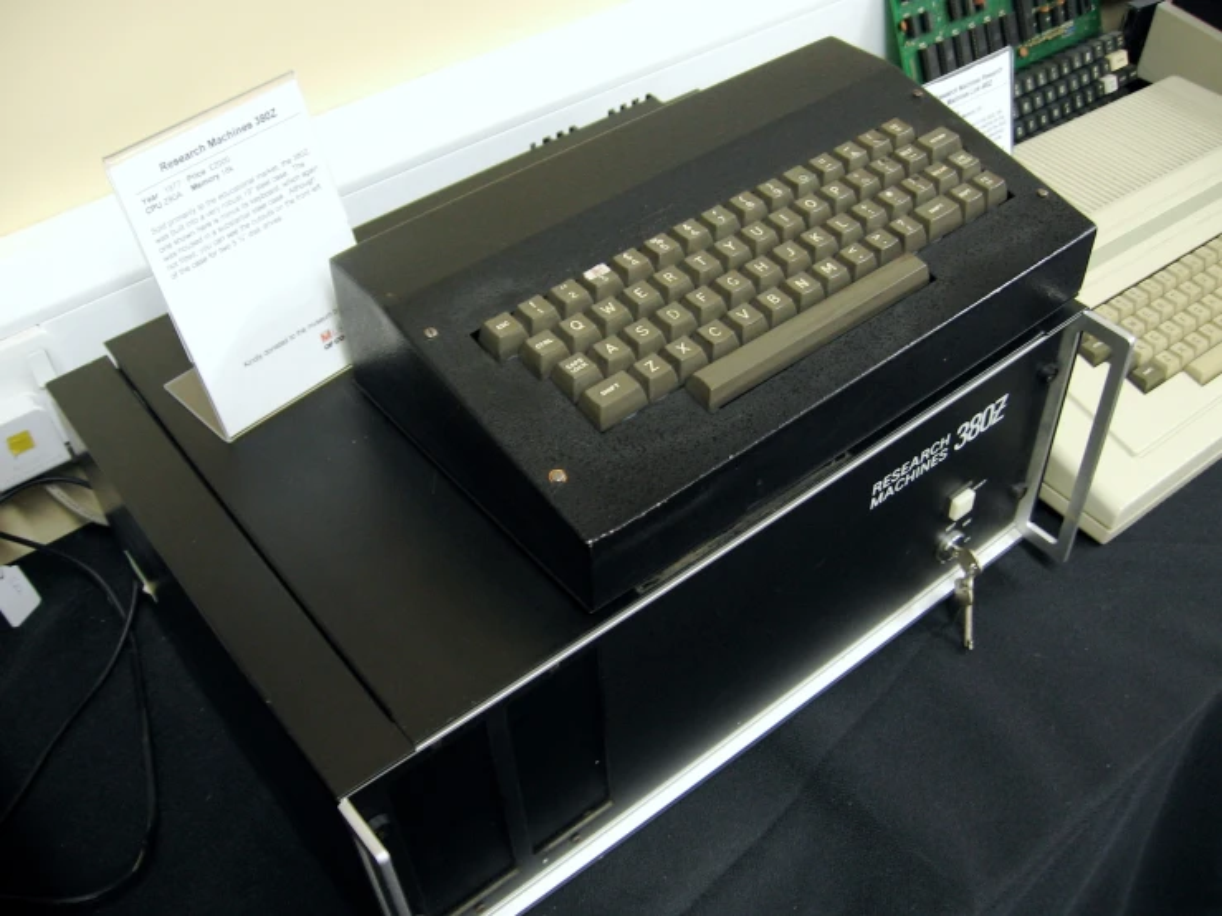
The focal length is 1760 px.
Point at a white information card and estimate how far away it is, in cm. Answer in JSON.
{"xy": [242, 252], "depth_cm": 95.4}
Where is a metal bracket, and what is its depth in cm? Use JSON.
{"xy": [1095, 432], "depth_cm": 111.8}
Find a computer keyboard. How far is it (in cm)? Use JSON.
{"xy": [703, 305], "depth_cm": 94.7}
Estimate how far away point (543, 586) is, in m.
0.91
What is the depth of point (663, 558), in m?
0.91
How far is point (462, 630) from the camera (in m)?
0.90
